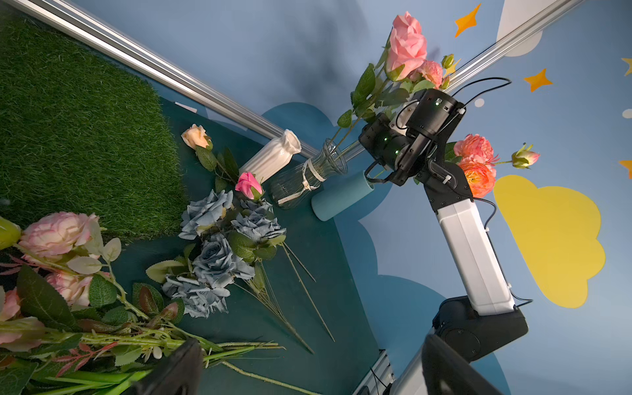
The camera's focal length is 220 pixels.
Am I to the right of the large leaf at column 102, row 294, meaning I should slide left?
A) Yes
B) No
A

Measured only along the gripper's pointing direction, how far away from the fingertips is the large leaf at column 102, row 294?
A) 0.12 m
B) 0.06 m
A

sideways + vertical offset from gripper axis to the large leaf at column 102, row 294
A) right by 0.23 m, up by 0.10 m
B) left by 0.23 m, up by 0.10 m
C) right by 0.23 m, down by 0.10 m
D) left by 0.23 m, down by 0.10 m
D

